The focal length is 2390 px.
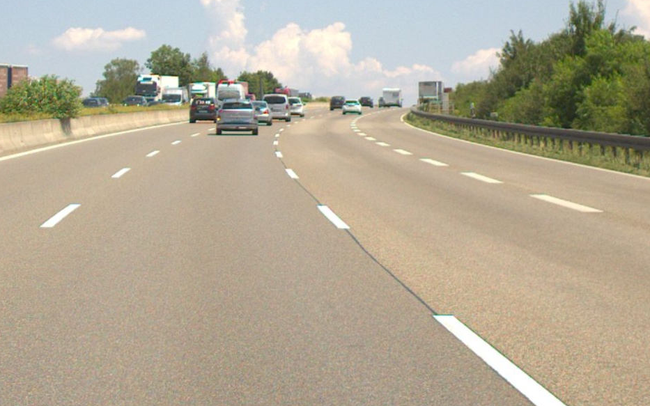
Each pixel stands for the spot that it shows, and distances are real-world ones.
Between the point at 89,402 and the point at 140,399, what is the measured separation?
26cm

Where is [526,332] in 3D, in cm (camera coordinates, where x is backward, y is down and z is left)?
(-1629, 87, -136)

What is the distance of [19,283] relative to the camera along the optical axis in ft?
64.9

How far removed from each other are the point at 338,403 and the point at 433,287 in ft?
24.6

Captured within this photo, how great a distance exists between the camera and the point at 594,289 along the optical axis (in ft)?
65.6

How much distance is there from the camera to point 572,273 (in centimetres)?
2201

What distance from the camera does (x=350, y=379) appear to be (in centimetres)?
1329

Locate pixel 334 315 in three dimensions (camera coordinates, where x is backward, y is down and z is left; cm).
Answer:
(-1717, 80, -6)

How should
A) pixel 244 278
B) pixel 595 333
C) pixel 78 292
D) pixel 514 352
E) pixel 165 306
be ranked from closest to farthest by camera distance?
pixel 514 352 → pixel 595 333 → pixel 165 306 → pixel 78 292 → pixel 244 278

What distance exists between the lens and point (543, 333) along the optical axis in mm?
16151

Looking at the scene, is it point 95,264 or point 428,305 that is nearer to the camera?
point 428,305

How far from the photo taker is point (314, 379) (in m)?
13.3

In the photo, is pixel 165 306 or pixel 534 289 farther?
pixel 534 289

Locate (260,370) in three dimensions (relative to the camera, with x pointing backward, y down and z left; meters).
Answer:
(-13.63, 0.95, 0.37)

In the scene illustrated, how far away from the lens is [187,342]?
49.7ft

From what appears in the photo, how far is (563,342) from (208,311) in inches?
122

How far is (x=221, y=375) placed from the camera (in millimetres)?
13413

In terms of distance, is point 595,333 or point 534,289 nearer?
point 595,333

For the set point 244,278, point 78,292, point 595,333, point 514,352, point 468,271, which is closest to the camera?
point 514,352

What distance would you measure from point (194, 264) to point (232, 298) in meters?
3.75

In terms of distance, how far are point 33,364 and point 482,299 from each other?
5.80 metres

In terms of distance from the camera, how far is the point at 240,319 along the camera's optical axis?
55.2ft

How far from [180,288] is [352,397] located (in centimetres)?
707
